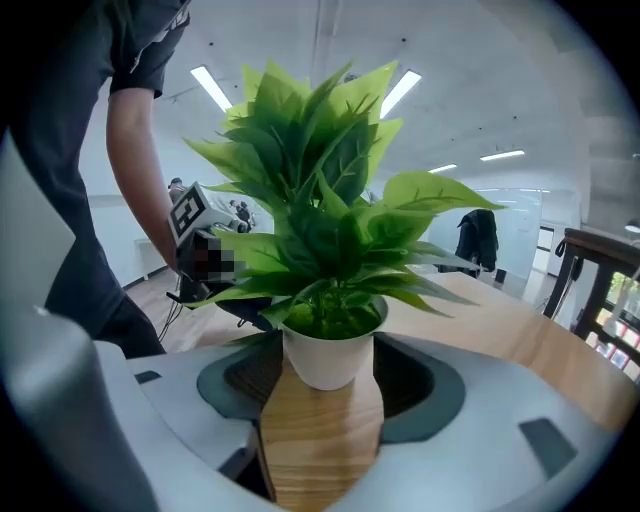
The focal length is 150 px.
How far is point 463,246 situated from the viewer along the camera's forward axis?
130.4 cm

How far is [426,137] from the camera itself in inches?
129.01

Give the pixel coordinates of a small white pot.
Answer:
[329,359]
